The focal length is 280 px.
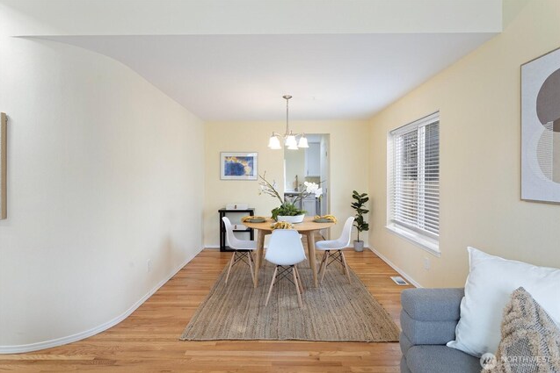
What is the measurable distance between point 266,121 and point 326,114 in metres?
1.13

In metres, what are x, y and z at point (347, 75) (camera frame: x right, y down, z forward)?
(0.68, -1.11, 2.84)

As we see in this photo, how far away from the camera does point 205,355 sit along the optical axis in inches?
81.3

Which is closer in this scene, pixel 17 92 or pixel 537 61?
pixel 537 61

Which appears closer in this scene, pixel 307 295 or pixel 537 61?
pixel 537 61

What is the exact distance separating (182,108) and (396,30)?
303 cm

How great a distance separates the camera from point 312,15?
2.05m

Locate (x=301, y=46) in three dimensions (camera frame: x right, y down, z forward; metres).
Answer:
(0.17, -1.10, 2.21)

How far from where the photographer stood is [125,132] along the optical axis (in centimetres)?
267

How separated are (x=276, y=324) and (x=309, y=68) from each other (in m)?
2.33

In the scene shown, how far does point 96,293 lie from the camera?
237 centimetres

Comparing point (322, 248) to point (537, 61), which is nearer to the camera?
point (537, 61)

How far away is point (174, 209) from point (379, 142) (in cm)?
331

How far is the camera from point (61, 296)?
2199mm

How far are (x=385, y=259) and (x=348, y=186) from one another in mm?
1446

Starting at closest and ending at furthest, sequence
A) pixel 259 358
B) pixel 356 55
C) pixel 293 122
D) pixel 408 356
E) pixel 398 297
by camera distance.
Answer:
1. pixel 408 356
2. pixel 259 358
3. pixel 356 55
4. pixel 398 297
5. pixel 293 122

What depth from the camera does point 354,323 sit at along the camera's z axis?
8.13 feet

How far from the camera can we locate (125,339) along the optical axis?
2.27m

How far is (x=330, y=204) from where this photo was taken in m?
5.22

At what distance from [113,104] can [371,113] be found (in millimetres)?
3651

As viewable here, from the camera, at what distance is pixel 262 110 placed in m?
4.27

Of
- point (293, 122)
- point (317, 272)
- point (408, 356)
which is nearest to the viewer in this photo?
point (408, 356)

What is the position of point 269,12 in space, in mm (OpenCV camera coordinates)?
(-76, -1255, 2051)
